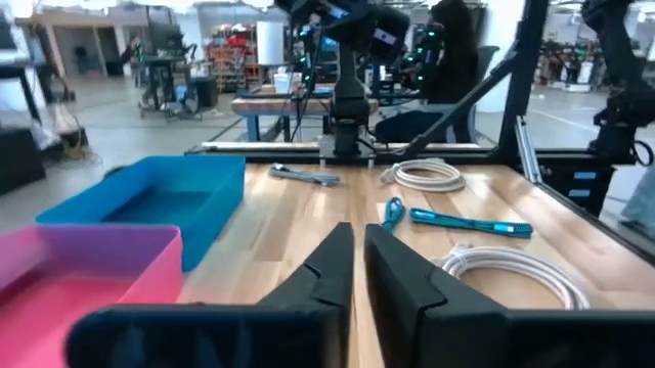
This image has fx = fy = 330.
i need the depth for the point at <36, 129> 315.7 centimeters.
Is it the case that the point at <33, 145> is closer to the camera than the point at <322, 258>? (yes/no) No.
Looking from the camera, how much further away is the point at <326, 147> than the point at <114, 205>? 27.8 centimeters.
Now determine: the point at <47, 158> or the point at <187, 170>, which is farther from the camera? The point at <47, 158>.
